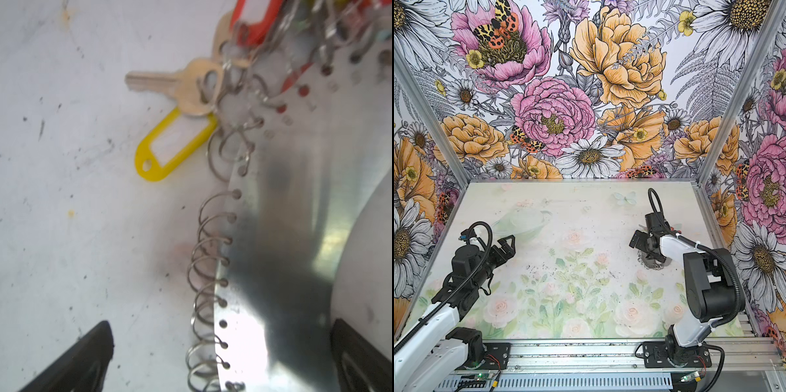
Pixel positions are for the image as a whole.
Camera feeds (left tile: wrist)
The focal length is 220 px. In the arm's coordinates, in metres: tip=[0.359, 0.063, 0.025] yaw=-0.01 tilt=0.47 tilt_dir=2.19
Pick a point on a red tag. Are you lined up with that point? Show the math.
Red tag: pixel (252, 21)
Going straight down, the gripper lands at: (224, 318)
Gap right in the image ~ 0.012 m
Gap up in the image ~ 0.121 m
Image right, in the arm's axes = (cos(yaw), sin(yaw)) = (cos(-0.01), sin(-0.01)) = (1.000, -0.010)
Image up, in the arm's axes = (-sin(yaw), cos(yaw)) = (0.010, 1.000)
Move = gap right * image right + gap up * image up = 0.012 * (1.000, -0.010) + 0.121 * (0.010, 1.000) = (0.013, 0.121) m
Target = tip + move = (0.359, 0.063) + (0.013, 0.121) = (0.372, 0.184) m
Distance to move = sqrt(0.013**2 + 0.121**2) = 0.122 m
Lined up (within 0.02 m)? 0.122 >= 0.02, so no
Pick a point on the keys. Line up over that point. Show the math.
Keys: pixel (181, 84)
Going straight down, the gripper lands at: (224, 318)
Gap right in the image ~ -0.023 m
Gap up in the image ~ 0.105 m
Image right, in the arm's axes = (cos(yaw), sin(yaw)) = (cos(-0.01), sin(-0.01)) = (1.000, -0.010)
Image up, in the arm's axes = (-sin(yaw), cos(yaw)) = (0.010, 1.000)
Move = gap right * image right + gap up * image up = -0.023 * (1.000, -0.010) + 0.105 * (0.010, 1.000) = (-0.022, 0.105) m
Target = tip + move = (0.359, 0.063) + (-0.022, 0.105) = (0.337, 0.168) m
Distance to move = sqrt((-0.022)**2 + 0.105**2) = 0.107 m
Lined up to begin with (within 0.02 m)? 0.107 >= 0.02, so no
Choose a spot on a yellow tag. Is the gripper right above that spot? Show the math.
Yellow tag: pixel (174, 145)
Going straight down, the gripper lands at: (224, 318)
Gap right in the image ~ -0.027 m
Gap up in the image ~ 0.078 m
Image right, in the arm's axes = (cos(yaw), sin(yaw)) = (cos(-0.01), sin(-0.01)) = (1.000, -0.010)
Image up, in the arm's axes = (-sin(yaw), cos(yaw)) = (0.010, 1.000)
Move = gap right * image right + gap up * image up = -0.027 * (1.000, -0.010) + 0.078 * (0.010, 1.000) = (-0.026, 0.078) m
Target = tip + move = (0.359, 0.063) + (-0.026, 0.078) = (0.333, 0.141) m
Distance to move = sqrt((-0.026)**2 + 0.078**2) = 0.082 m
Lined up (within 0.02 m)? 0.082 >= 0.02, so no
